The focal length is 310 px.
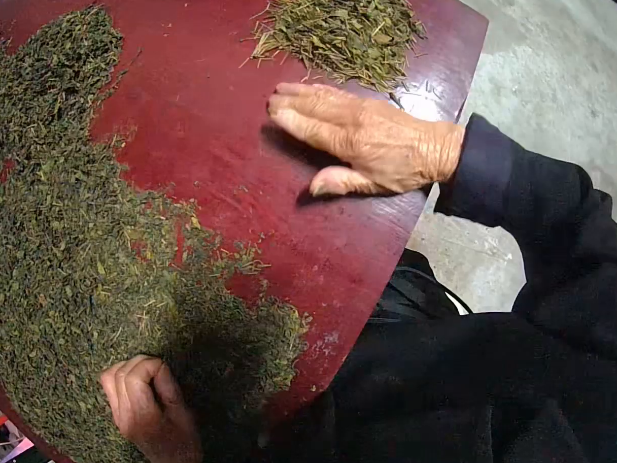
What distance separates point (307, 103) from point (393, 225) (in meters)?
0.130

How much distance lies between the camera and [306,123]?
231 millimetres

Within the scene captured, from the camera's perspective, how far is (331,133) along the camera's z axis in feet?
0.743

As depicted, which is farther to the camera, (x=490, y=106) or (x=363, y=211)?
(x=490, y=106)

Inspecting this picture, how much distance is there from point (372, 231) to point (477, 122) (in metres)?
0.138

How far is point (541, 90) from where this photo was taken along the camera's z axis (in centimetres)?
85.4

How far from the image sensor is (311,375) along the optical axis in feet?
0.915

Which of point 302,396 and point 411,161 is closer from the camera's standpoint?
point 411,161

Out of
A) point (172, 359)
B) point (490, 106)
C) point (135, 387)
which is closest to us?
point (135, 387)

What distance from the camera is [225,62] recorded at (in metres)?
0.267

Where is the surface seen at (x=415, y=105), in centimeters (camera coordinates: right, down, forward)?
(10.2, -11.8, 26.8)

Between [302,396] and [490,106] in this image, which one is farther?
[490,106]

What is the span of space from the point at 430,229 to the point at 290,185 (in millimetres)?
684

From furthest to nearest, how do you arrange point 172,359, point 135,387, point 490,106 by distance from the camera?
1. point 490,106
2. point 172,359
3. point 135,387

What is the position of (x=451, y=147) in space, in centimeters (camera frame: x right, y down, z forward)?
(11.5, -6.6, 22.6)

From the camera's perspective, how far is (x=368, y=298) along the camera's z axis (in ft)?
0.911

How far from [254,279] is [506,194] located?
0.232 m

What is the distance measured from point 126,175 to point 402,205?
0.267m

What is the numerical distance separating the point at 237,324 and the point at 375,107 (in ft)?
0.728

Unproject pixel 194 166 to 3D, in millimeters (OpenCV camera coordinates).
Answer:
(-105, -59, 270)

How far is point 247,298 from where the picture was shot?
0.275m

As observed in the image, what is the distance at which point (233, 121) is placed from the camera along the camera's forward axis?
0.270 m

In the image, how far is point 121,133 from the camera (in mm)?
268
